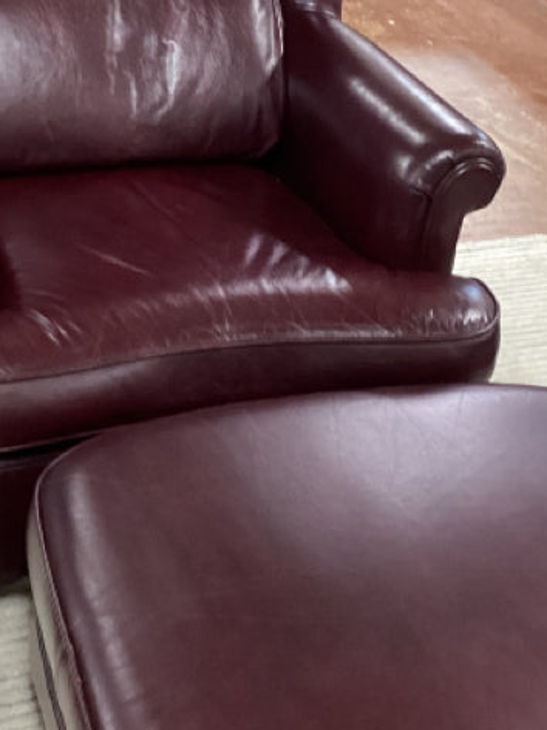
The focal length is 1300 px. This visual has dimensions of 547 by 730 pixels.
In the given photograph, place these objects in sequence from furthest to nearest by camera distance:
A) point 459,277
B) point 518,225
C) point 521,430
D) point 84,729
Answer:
point 518,225 > point 459,277 > point 521,430 > point 84,729

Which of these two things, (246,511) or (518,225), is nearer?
(246,511)

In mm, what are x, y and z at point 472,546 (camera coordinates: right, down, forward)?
(195, 178, 1297)

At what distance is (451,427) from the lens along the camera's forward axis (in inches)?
56.9

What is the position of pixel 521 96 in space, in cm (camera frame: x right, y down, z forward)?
(59, -64, 308)

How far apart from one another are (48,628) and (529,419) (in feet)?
1.90

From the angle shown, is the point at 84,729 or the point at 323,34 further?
the point at 323,34

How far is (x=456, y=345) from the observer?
1664 millimetres

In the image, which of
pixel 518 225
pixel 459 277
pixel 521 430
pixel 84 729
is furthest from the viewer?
pixel 518 225

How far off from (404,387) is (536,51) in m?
2.03

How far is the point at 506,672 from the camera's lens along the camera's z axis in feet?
3.88

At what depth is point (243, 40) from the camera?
74.2 inches

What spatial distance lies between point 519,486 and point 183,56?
838 mm

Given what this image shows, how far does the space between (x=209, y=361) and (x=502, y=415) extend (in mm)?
348

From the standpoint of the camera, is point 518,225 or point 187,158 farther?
point 518,225

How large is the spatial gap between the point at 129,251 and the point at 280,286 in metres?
0.20

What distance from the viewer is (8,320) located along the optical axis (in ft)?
4.86

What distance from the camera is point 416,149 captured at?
1.67 meters

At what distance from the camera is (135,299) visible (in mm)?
1549

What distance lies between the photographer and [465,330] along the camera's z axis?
5.47 ft

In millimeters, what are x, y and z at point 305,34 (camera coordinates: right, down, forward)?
(48, -496, 1927)

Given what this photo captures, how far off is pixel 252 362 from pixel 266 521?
1.07 ft

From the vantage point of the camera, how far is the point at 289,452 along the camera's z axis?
4.50 feet
